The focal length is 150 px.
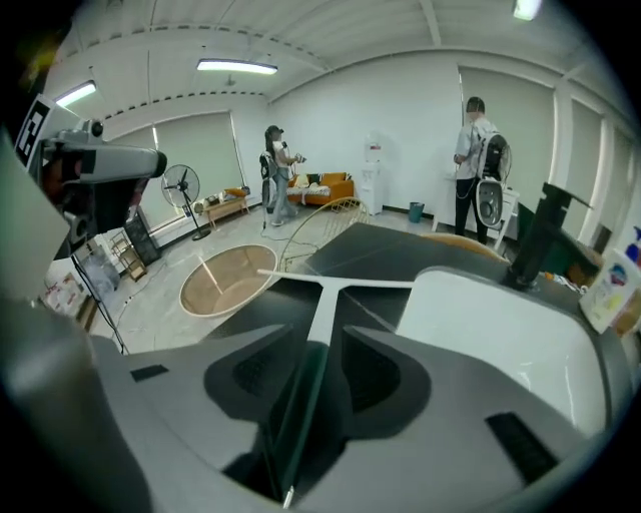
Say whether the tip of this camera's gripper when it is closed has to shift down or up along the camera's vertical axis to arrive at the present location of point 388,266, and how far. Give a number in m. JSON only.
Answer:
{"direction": "up", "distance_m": 0.031}

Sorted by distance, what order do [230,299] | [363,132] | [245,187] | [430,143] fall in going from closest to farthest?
1. [230,299]
2. [430,143]
3. [363,132]
4. [245,187]

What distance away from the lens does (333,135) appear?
8.070ft

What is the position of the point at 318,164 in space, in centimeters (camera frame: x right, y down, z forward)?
(-6.5, -194.1, 300.6)

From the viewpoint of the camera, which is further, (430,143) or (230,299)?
(430,143)

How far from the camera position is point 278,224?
2.411 m

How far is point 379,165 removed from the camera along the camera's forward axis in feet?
6.716

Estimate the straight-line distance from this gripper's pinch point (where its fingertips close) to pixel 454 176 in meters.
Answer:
2.222

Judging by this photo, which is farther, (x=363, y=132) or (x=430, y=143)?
(x=363, y=132)

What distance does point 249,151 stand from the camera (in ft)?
10.133

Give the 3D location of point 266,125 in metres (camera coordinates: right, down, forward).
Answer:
(-1.397, -3.254, 3.017)

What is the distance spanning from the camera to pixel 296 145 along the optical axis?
304.9 cm

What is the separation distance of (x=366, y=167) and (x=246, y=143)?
2.960 meters

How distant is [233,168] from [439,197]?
417.1cm

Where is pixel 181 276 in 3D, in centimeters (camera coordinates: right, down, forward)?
(-180.3, 28.7, 151.3)

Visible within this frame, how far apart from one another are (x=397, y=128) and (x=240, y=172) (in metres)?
3.498

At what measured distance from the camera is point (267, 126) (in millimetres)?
3042

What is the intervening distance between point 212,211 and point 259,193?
54.68 inches

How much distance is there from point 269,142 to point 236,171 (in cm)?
188.1

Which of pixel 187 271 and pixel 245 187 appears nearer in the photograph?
pixel 187 271

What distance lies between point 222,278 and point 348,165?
2.786 metres

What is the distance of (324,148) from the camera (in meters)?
2.726

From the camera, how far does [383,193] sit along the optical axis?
245.7cm

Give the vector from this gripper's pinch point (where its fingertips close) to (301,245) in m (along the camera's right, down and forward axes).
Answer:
(-0.239, -0.149, 1.729)

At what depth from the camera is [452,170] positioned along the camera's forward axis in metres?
1.575

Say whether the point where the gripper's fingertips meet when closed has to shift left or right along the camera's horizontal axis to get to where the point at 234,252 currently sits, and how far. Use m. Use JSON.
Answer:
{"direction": "left", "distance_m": 0.597}

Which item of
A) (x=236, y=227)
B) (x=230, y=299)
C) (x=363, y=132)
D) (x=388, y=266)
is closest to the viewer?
(x=388, y=266)
